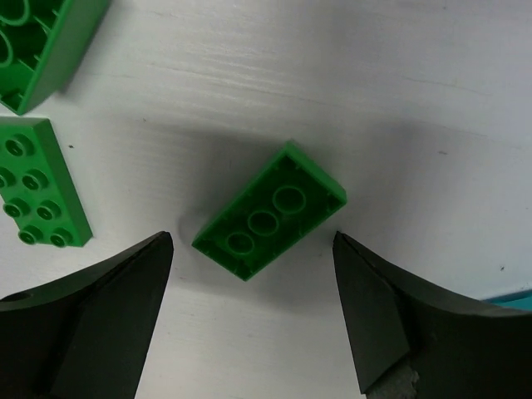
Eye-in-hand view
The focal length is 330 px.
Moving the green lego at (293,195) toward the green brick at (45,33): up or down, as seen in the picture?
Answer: up
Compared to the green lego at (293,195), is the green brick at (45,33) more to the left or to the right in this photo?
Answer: left
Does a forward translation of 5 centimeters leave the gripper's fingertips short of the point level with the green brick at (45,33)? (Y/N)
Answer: N
